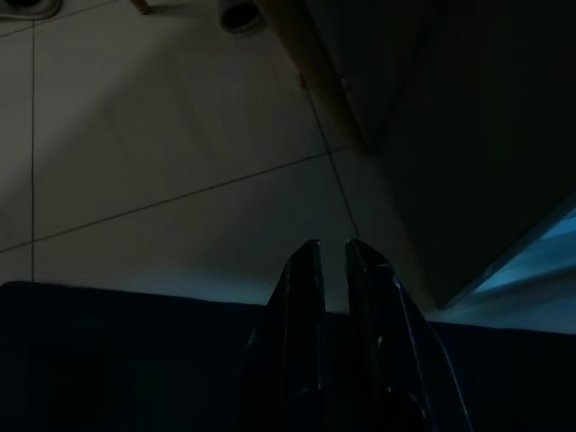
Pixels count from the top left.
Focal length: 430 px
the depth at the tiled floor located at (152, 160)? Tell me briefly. Estimated at 33.9 inches.
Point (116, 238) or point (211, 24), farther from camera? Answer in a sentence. Point (211, 24) is farther.
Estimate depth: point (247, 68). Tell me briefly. 35.7 inches from the camera.
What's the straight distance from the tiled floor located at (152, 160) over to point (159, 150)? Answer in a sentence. My estimate is 0.9 inches.
